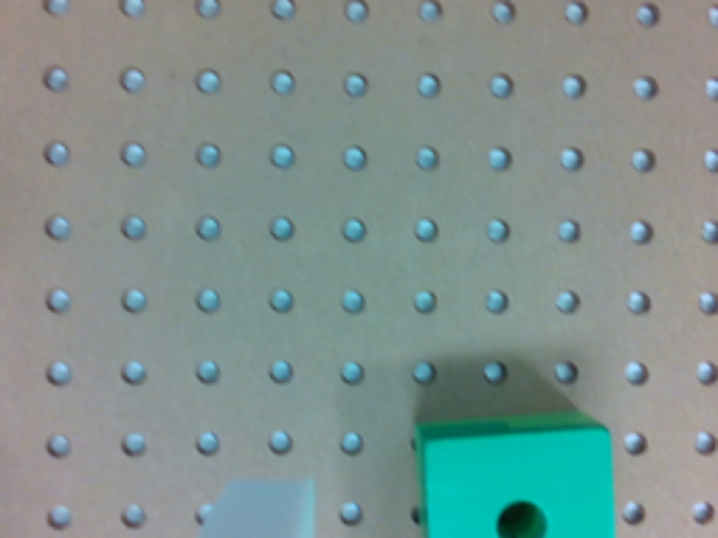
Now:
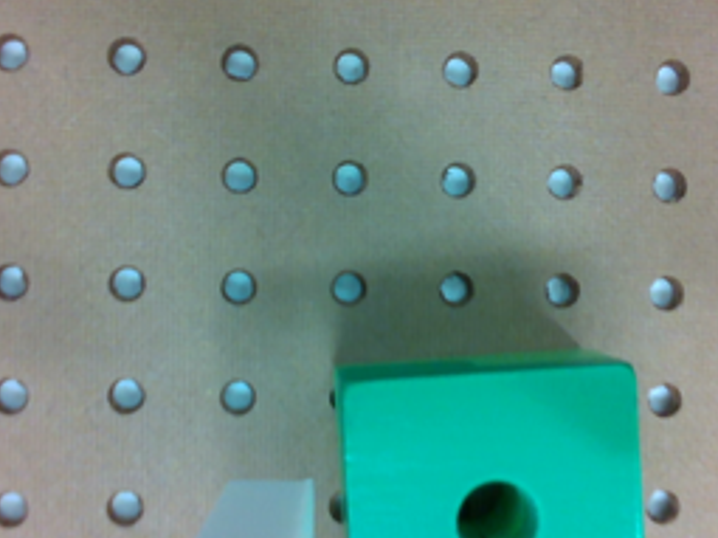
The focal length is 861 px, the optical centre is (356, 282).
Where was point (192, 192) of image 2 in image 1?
[323, 313]
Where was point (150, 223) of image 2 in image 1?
[296, 334]
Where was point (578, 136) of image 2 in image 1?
[576, 271]
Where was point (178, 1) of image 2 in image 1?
[313, 190]
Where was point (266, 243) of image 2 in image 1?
[370, 345]
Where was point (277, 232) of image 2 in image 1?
[377, 338]
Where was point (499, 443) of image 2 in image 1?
[522, 482]
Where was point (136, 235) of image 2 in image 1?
[287, 341]
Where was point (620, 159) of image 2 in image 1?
[605, 285]
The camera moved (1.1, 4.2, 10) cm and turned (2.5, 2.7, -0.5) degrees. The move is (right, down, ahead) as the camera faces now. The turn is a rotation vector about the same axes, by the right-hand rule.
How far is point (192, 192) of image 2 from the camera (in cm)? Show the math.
Match in image 1: (323, 313)
Lens distortion: small
With the camera's turn undone = (323, 313) rotated by (-2.5, -2.7, 0.5) degrees = (282, 350)
Parallax in y = 350 − 192 = 158 px
Pixels from centre = 350 − 282 = 68 px
Depth = (focal length × move down − pixels from centre × move ahead) ÷ parallax = (861 × 4.2 − 68 × 10) ÷ 158 = (3616.2 − 680) ÷ 158 = 2936.2 ÷ 158 = 18.6 cm
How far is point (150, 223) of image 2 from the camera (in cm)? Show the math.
Match in image 1: (296, 334)
Lens distortion: small
With the camera's turn undone = (296, 334) rotated by (-2.5, -2.7, 0.5) degrees = (254, 371)
Parallax in y = 371 − 223 = 148 px
Pixels from centre = 371 − 282 = 89 px
Depth = (focal length × move down − pixels from centre × move ahead) ÷ parallax = (861 × 4.2 − 89 × 10) ÷ 148 = (3616.2 − 890) ÷ 148 = 2726.2 ÷ 148 = 18.4 cm
